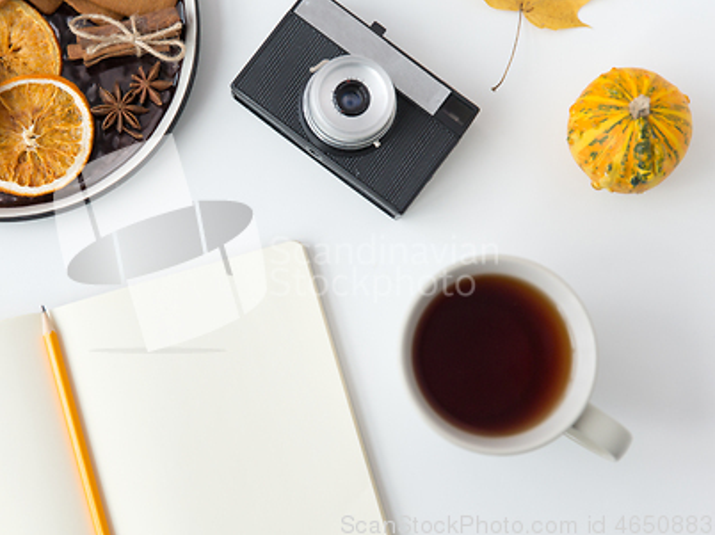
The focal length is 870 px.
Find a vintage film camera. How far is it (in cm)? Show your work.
Position in the image: (354, 102)
Opposite edges: (267, 38), (440, 164)
Size in pixels = sqrt((440 - 267)^2 + (164 - 38)^2) = 214 px
Physical size: about 10.3 cm
Depth = focal length * physical size / size in pixels = 870 * 10.3 / 214 = 41.9 cm
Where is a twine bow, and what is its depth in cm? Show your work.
Position in the image: (128, 38)
Opposite edges: (70, 27), (184, 47)
Size in pixels = sqrt((184 - 70)^2 + (47 - 27)^2) = 116 px
Physical size: about 5.6 cm
Depth = focal length * physical size / size in pixels = 870 * 5.6 / 116 = 42.0 cm
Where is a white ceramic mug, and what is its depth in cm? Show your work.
Position in the image: (578, 381)
Opposite edges: (441, 271), (610, 459)
Size in pixels = sqrt((610 - 441)^2 + (459 - 271)^2) = 253 px
Physical size: about 10.6 cm
Depth = focal length * physical size / size in pixels = 870 * 10.6 / 253 = 36.5 cm
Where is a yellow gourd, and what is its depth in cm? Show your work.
Position in the image: (628, 130)
Opposite edges: (593, 185), (664, 79)
Size in pixels = sqrt((664 - 593)^2 + (185 - 79)^2) = 128 px
Physical size: about 5.9 cm
Depth = focal length * physical size / size in pixels = 870 * 5.9 / 128 = 40.1 cm
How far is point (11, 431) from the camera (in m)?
0.409
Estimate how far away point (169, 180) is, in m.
0.437
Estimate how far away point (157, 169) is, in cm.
43.7
